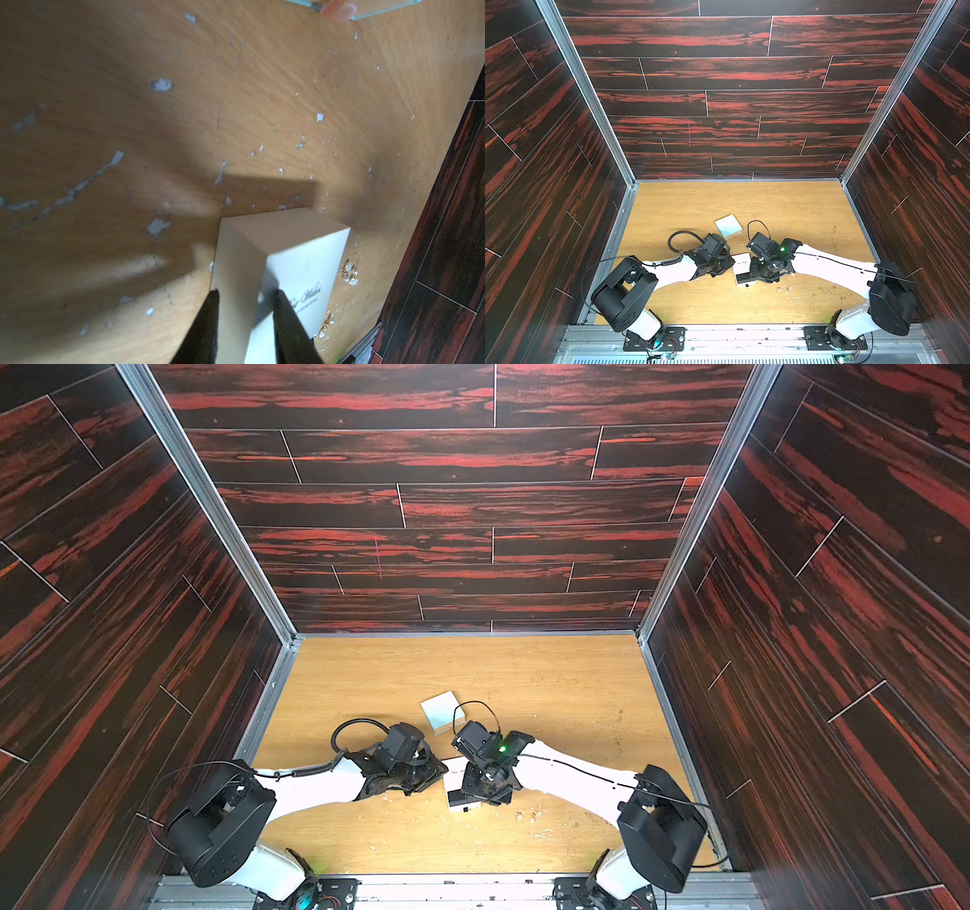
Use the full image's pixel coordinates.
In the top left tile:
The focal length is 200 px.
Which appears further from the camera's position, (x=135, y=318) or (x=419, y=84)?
(x=419, y=84)

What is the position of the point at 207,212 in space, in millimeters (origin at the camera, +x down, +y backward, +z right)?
(14, -102, -18)

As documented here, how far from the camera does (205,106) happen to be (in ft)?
0.283

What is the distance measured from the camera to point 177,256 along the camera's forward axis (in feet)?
0.320

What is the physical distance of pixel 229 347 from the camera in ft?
0.329

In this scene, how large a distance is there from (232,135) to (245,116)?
0.035 feet

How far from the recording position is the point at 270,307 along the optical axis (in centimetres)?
9.2

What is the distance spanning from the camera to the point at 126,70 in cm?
6.6

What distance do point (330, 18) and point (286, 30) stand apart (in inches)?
1.47

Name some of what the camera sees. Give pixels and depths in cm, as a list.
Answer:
- earrings (352, 275): 29.1 cm

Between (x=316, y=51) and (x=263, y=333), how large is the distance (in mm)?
143

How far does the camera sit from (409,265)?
564 mm

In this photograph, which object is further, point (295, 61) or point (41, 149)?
point (295, 61)

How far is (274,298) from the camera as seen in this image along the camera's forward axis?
0.091m

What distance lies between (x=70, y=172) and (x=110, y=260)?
35 millimetres

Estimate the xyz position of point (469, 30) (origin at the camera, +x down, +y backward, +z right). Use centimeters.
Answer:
(-22.4, -32.8, 35.8)

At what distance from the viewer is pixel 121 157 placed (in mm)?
72

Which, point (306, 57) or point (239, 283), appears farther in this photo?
point (306, 57)
